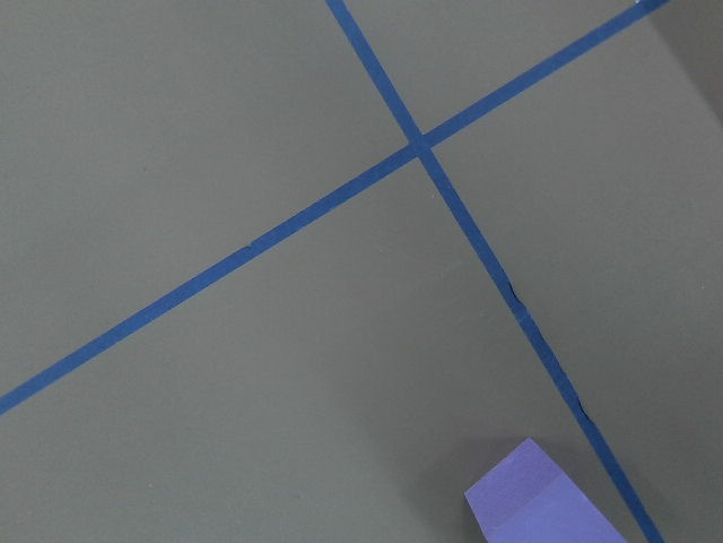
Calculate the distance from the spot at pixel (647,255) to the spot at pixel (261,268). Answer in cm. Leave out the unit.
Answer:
26.7
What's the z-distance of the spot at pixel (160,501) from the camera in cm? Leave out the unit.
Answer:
36.0
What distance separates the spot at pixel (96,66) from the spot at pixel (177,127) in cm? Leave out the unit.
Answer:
6.5
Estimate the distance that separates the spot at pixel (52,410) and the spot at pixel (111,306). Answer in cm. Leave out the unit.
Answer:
8.2
